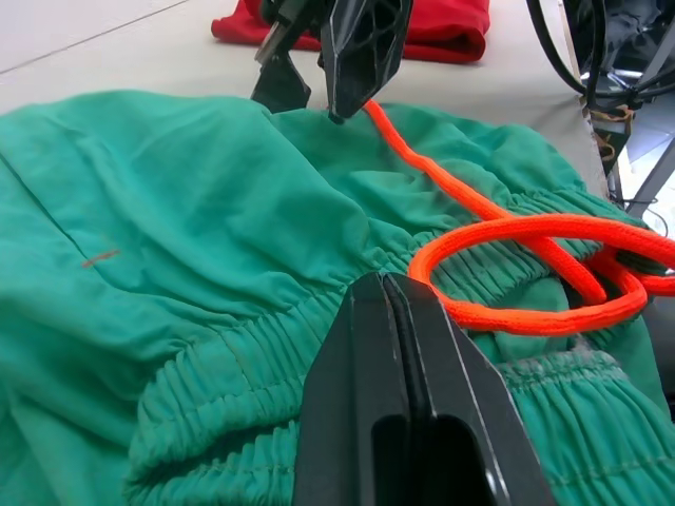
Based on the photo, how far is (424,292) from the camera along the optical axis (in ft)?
0.252

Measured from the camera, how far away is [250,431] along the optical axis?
85 mm

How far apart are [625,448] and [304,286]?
0.076 meters

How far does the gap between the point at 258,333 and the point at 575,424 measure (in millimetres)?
68

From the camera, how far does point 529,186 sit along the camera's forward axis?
133mm

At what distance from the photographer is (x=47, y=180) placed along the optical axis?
5.29 inches

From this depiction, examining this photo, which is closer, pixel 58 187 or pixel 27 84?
pixel 58 187

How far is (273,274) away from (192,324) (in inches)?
0.93

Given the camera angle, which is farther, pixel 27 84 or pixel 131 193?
pixel 27 84

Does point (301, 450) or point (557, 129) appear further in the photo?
point (557, 129)

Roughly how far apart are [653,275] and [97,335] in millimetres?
134

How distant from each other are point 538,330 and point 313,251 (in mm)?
59

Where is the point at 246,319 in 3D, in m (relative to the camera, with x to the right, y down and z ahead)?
(-0.022, 0.017, 0.103)

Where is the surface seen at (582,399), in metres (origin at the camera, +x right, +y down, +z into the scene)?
(0.048, 0.028, 0.079)

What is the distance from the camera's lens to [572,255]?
10.6cm

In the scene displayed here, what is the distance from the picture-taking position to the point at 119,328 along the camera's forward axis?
9.5cm

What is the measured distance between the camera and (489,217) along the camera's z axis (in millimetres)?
114

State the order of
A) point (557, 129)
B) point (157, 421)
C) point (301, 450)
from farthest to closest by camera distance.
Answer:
point (557, 129) > point (157, 421) > point (301, 450)

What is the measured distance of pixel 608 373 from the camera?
0.273ft

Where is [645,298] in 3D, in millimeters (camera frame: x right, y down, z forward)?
(74, 11, 97)

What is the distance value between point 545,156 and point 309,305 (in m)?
0.099

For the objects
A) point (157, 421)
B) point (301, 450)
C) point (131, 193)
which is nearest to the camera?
point (301, 450)

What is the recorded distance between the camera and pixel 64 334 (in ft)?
0.308
